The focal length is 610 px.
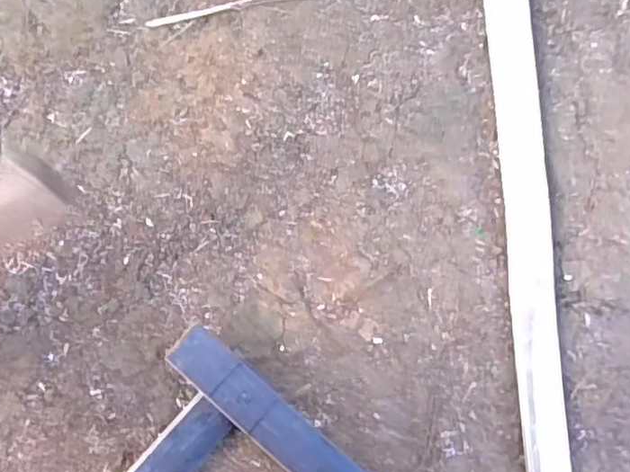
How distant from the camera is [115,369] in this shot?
1.486 ft

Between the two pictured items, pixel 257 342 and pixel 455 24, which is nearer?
pixel 257 342

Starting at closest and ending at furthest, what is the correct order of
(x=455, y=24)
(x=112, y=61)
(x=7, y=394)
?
(x=7, y=394) → (x=112, y=61) → (x=455, y=24)

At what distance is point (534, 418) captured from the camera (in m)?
0.49

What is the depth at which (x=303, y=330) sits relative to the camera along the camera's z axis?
0.48 m

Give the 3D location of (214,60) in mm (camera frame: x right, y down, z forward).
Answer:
(-84, -145, 502)

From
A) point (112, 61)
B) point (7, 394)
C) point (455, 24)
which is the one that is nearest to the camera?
point (7, 394)

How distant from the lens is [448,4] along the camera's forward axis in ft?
1.78

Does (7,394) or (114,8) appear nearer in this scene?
(7,394)

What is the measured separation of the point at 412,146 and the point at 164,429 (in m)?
0.30

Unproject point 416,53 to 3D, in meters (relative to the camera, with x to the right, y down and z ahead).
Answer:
(0.082, -0.152, 0.530)

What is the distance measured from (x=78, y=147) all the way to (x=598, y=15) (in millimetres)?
449

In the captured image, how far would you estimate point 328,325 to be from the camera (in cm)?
48.5

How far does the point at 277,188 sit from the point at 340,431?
19.9cm

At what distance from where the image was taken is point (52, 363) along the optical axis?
1.469 ft

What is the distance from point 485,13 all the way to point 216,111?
24.0cm

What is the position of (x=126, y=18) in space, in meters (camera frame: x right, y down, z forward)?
(-0.157, -0.181, 0.494)

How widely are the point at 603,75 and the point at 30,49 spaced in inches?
18.77

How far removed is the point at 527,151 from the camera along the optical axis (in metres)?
0.52

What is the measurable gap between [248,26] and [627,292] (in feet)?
1.24

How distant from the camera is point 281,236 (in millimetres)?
493

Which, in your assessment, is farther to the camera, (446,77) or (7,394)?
(446,77)

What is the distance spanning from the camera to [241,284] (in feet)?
1.58
